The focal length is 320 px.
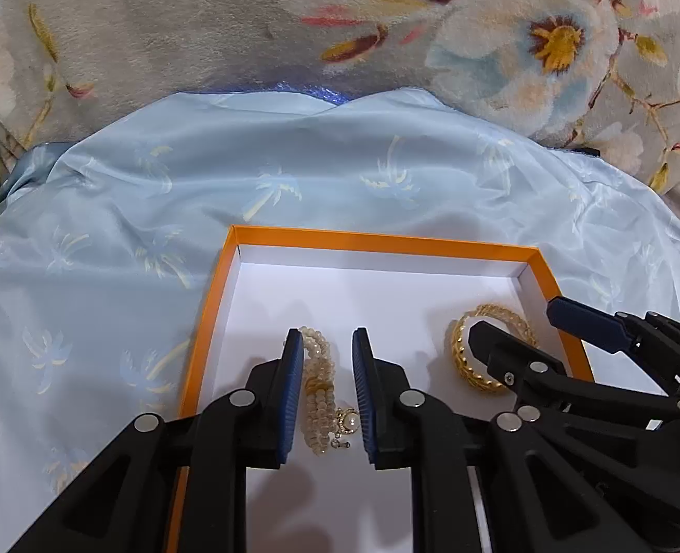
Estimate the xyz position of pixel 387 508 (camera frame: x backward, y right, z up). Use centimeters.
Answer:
(-11.7, 2.2, -10.6)

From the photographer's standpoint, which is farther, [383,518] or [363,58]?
[363,58]

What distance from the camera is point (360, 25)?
7.67 inches

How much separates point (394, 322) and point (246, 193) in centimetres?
13.2

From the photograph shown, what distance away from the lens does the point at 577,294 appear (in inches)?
8.14

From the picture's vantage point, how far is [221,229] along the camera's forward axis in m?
0.20

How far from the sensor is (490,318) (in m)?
0.19

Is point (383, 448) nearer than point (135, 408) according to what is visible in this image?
Yes

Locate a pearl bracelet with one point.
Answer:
(319,374)

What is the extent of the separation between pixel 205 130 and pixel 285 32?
0.10 meters

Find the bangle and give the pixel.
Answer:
[460, 349]

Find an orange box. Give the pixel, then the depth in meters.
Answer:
(379,242), 0.186 meters

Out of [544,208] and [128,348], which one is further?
[544,208]

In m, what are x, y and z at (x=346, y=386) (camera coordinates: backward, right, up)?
(-0.155, 0.004, -0.055)

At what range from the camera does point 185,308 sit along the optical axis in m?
0.17

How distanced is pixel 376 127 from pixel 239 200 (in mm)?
107

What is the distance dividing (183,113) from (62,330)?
18.1cm

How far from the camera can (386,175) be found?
0.22 metres

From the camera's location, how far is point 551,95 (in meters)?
0.24

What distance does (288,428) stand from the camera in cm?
7.5
